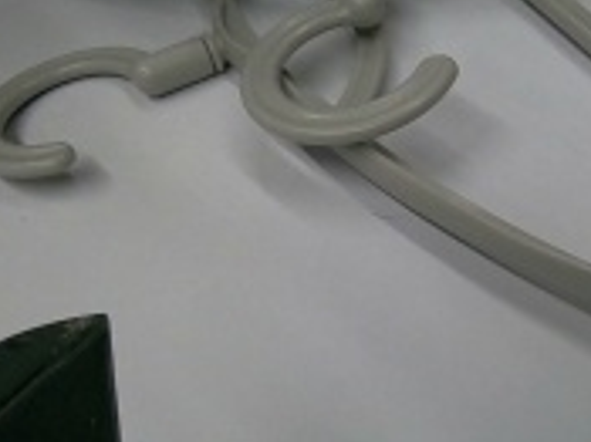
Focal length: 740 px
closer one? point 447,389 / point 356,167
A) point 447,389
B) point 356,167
A)
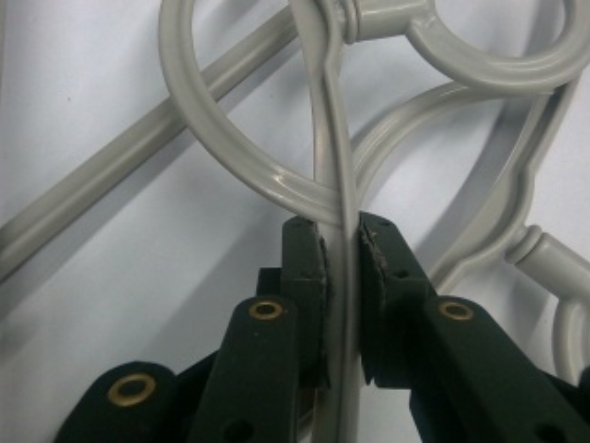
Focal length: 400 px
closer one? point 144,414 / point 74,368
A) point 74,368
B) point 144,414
B)
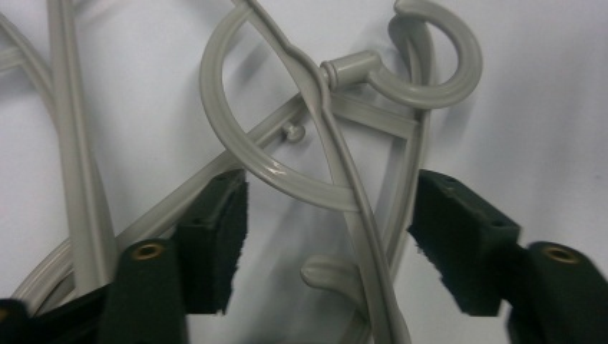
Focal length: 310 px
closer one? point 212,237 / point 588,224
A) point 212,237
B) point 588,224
A)
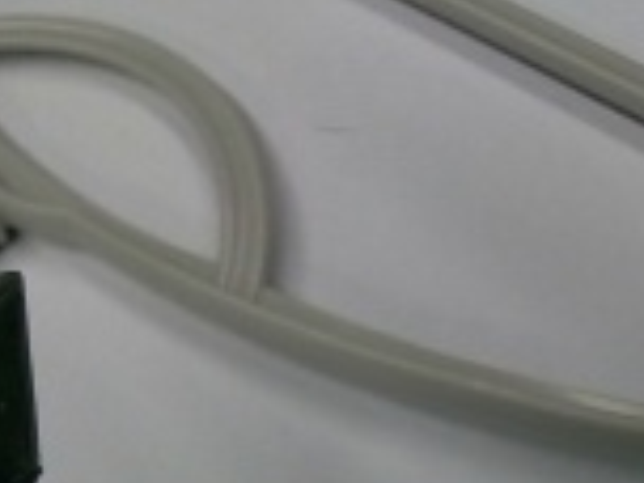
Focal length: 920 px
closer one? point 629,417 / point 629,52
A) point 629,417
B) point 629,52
A)
